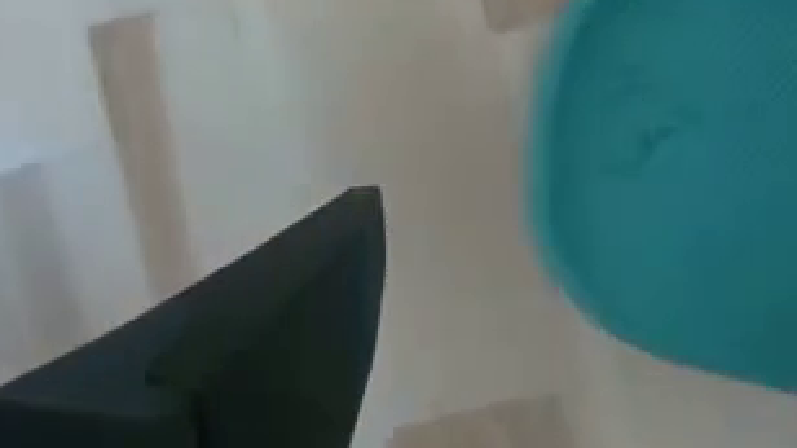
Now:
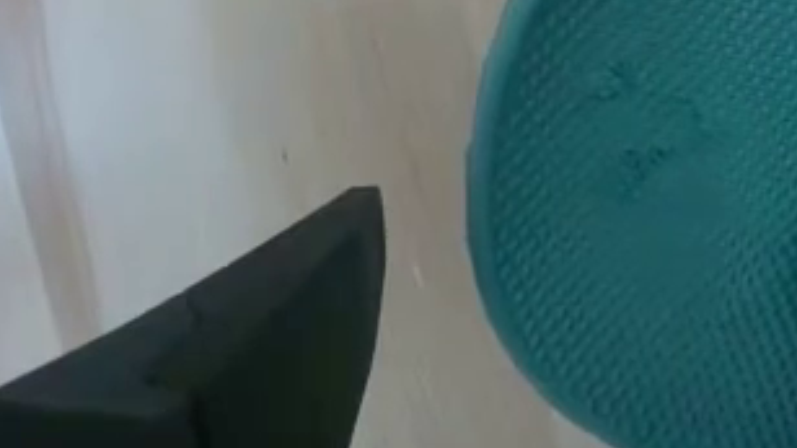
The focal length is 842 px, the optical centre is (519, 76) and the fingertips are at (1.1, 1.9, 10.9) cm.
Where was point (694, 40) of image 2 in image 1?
[682, 49]
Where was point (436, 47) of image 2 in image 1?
[477, 78]
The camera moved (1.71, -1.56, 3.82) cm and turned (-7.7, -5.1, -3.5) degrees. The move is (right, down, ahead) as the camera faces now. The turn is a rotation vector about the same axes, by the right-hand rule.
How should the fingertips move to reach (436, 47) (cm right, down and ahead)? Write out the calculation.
In image 1: (477, 78)
Lens distortion: small
With the camera's turn undone = (477, 78) rotated by (7.7, 5.1, 3.5) degrees = (555, -36)
Disparity in x = 555 − 436 = 119 px
Pixels from centre = 555 − 519 = 36 px
Depth = (focal length × move right − pixels from centre × move ahead) / disparity = (842 × 1.71 − 36 × 3.82) / 119 = (1439.82 − 137.52) / 119 = 1302.3 / 119 = 10.9 cm
Right of the camera = (x − centre x) × depth / focal length = (436 − 519) × 10.9 / 842 = -1.1 cm
Down from the camera = (y − centre y) × depth / focal length = (47 − 76) × 10.9 / 842 = -0.4 cm
From the fingertips = (right, down, depth) − fingertips = (-1.1, -0.4, 10.9) − (1.1, 1.9, 10.9) = (-2.2, -2.3, 0.0) cm
Is that point where the fingertips would close? no
